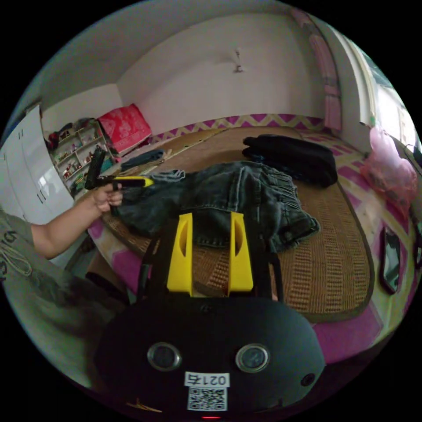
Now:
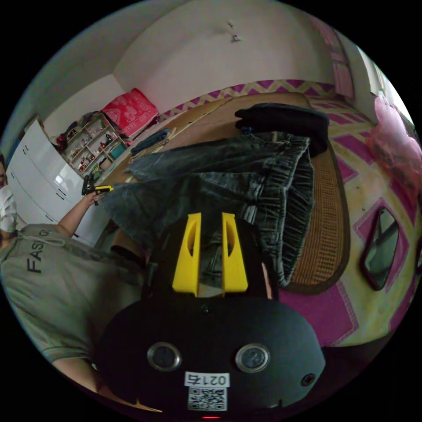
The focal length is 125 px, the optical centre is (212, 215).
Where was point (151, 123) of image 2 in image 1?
[143, 143]
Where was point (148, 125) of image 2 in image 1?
[139, 144]
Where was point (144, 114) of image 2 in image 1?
[137, 132]
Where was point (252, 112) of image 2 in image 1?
[262, 141]
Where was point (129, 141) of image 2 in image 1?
[118, 157]
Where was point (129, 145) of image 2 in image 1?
[117, 161]
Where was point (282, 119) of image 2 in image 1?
[294, 149]
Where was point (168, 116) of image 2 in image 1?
[161, 139]
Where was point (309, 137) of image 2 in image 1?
[321, 168]
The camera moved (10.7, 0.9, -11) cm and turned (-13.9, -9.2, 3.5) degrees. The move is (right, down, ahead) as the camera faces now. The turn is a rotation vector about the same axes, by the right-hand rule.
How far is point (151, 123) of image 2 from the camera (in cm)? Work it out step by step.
In image 1: (143, 143)
Lens distortion: too large to triangulate
Estimated depth ~ 297.1 cm
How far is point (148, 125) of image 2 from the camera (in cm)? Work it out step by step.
In image 1: (139, 144)
Lens distortion: too large to triangulate
Estimated depth ~ 291.8 cm
